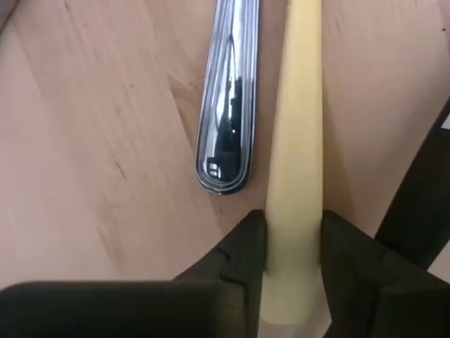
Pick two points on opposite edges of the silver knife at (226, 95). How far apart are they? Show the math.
True size ≈ 1.7 cm
Opposite edges: (203, 94), (255, 98)
Apparent size = √((255 − 203)² + (98 − 94)²) = 52 px
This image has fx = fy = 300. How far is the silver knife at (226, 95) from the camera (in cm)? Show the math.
Depth = focal length × true size / apparent size = 300 × 1.7 / 52 = 9.8 cm
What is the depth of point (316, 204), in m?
0.096
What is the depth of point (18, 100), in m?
0.109
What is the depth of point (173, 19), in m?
0.101
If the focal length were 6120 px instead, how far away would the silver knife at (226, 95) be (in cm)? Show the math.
Depth = focal length × true size / apparent size = 6120 × 1.7 / 52 = 200.1 cm
